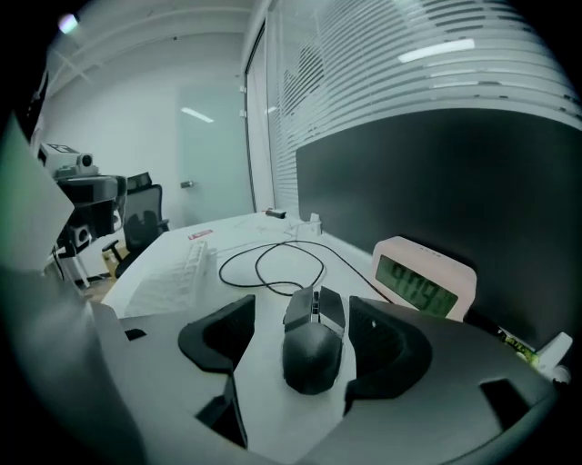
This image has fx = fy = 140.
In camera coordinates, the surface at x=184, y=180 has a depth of 132.8cm.
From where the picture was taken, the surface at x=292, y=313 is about 12.9cm away.
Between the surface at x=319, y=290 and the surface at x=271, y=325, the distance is 8.7cm.
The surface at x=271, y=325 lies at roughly 14.6cm from the camera.
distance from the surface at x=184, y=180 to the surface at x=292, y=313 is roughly 192.9cm
